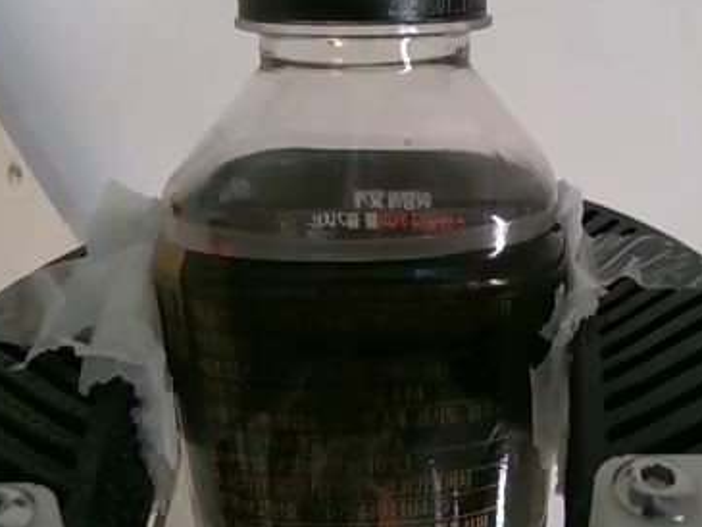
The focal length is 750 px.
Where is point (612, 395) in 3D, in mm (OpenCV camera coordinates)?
(30, 15, 84)

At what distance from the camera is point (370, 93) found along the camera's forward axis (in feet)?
0.333

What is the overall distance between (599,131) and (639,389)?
0.521 meters

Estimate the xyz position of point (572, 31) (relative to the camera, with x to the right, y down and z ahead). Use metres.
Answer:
(0.156, -0.164, 0.507)

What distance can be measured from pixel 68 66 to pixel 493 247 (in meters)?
0.592

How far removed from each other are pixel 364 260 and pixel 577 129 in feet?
1.700

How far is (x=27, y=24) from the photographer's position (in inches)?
23.11

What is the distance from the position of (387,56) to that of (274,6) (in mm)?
17

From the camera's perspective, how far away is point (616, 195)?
0.605 metres

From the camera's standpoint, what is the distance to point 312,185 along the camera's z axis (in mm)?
96

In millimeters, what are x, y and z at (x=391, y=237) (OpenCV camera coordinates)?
(5, -3, 92)

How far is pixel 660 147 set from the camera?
1.870ft

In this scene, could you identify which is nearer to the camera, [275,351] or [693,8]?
[275,351]

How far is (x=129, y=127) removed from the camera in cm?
65.6

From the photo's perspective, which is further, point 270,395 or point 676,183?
point 676,183

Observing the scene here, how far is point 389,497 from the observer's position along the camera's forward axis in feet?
0.330

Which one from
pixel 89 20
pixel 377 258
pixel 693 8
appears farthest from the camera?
pixel 89 20

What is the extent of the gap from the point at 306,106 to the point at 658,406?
59 mm

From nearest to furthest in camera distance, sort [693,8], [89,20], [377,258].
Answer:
[377,258]
[693,8]
[89,20]

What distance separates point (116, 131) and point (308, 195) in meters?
0.608

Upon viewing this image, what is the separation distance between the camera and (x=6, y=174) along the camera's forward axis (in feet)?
2.060

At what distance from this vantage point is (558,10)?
496 millimetres
